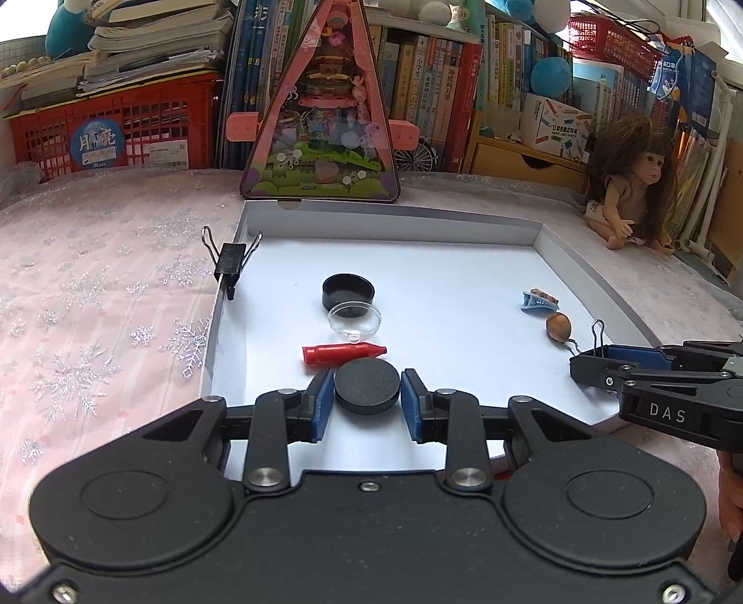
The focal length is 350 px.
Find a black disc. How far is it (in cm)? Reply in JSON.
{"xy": [366, 385], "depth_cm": 16.1}
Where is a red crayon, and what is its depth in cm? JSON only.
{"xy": [343, 354], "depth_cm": 18.4}
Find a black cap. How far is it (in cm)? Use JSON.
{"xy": [348, 290], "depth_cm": 22.7}
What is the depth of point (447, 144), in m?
0.50
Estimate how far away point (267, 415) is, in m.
0.09
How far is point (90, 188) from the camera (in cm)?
33.1
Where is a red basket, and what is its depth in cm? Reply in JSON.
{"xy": [111, 135], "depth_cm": 35.3}
